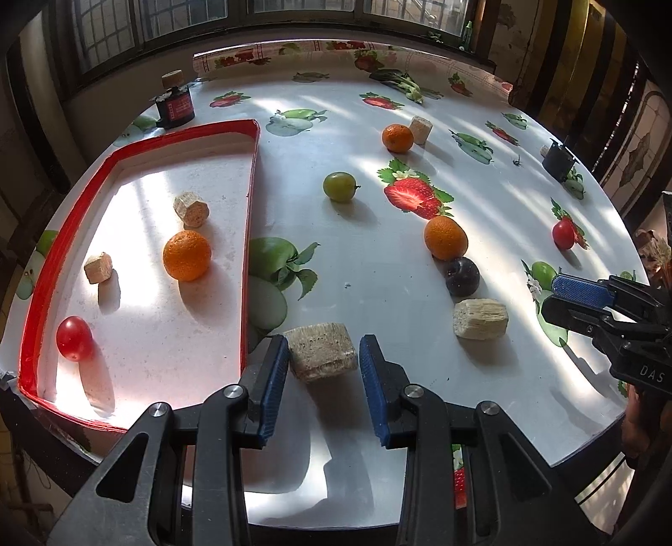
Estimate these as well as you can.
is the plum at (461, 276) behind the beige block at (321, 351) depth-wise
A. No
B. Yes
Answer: B.
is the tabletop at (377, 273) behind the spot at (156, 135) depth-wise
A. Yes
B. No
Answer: B.
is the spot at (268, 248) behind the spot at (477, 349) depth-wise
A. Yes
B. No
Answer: A.
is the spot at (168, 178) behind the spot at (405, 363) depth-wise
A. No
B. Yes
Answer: B.
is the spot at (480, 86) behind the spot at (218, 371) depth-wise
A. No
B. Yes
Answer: B.
